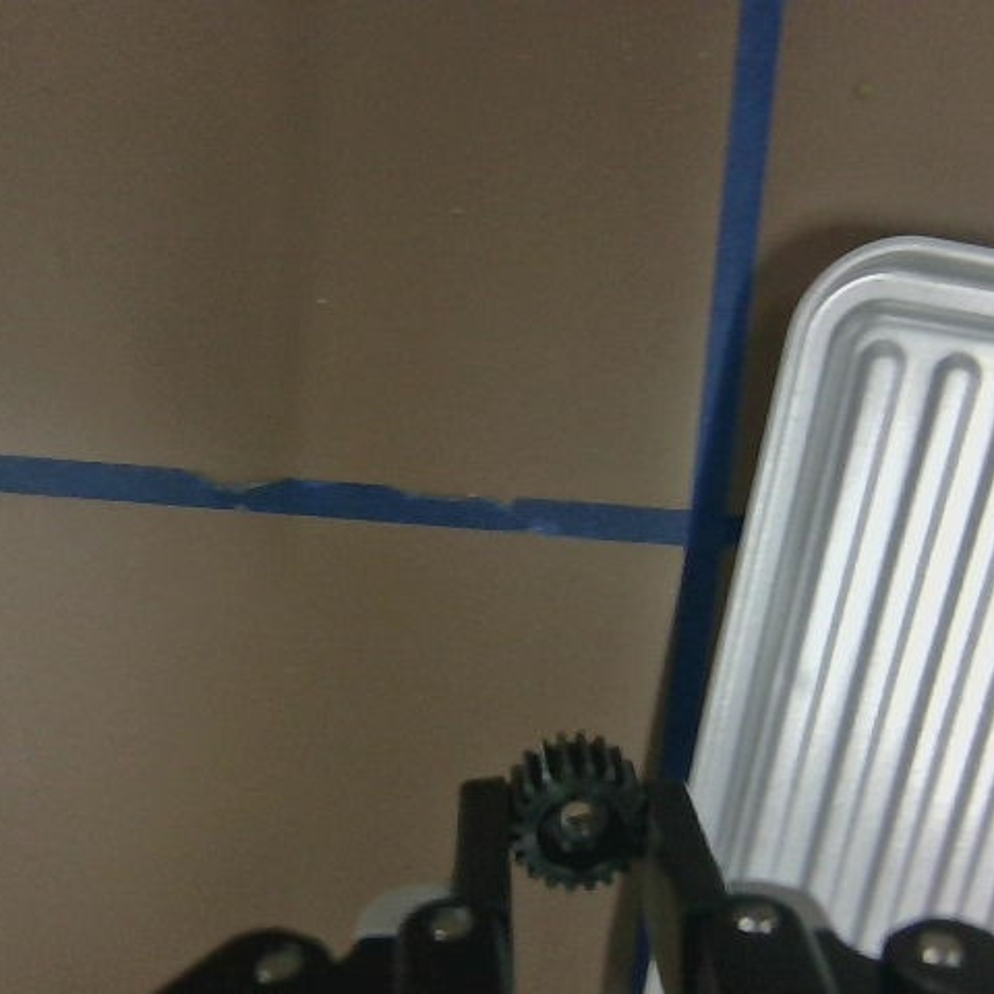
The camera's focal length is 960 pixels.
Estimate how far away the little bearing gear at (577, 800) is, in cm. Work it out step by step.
Physical span ≈ 2.2 cm
Endpoints: (574, 738), (583, 887)
Span in pixels = sqrt((583 - 574)^2 + (887 - 738)^2) = 149 px
Distance from the camera = focal length * physical span / span in pixels = 960 * 2.2 / 149 = 14.2 cm
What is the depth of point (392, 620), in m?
0.26
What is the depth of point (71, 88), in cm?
22.5
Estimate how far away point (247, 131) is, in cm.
22.9
